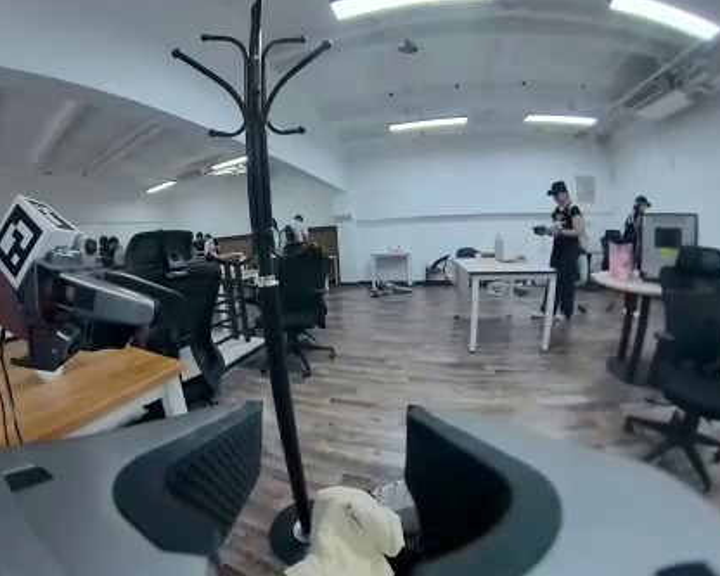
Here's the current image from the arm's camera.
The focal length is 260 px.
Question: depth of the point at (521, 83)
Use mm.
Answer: Looks like 3083 mm.

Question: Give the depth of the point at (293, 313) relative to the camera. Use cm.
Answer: Roughly 223.7 cm from the viewpoint.

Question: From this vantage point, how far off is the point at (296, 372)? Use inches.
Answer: About 82.0 in.

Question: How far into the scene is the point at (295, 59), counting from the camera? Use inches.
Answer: Close to 99.5 in.

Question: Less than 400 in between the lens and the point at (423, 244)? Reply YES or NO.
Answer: YES

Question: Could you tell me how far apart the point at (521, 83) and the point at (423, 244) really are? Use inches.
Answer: roughly 134.3 in

